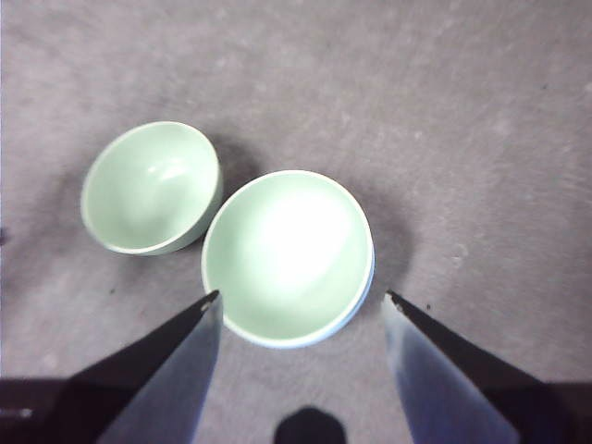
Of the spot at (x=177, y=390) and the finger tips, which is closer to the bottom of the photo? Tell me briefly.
The spot at (x=177, y=390) is closer to the bottom edge than the finger tips.
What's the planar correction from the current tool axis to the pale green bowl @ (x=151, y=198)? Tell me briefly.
You'd move 15.9 centimetres left and 6.4 centimetres down.
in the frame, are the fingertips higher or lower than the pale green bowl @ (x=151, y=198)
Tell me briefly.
The fingertips are lower in the frame.
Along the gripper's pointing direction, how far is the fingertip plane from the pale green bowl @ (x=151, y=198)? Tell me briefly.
31.2 centimetres forward.
